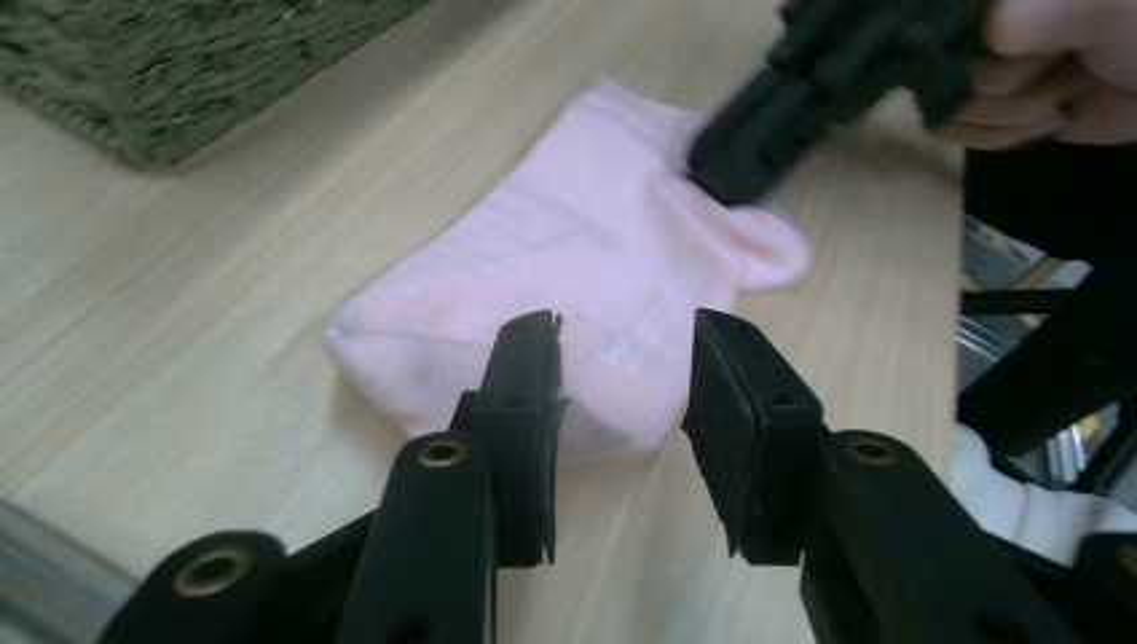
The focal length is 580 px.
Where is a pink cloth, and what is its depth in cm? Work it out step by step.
Location: (593, 240)
Edge pixels: (483, 199), (674, 416)
Span in pixels = √((674 − 483)² + (416 − 199)²) = 289 px
Actual span ≈ 8.2 cm
Depth = focal length × actual span / span in pixels = 580 × 8.2 / 289 = 16.5 cm
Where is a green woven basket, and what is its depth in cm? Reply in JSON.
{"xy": [151, 73], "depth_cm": 12.9}
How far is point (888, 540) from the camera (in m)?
0.050
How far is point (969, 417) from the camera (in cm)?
42.2
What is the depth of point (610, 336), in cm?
15.4
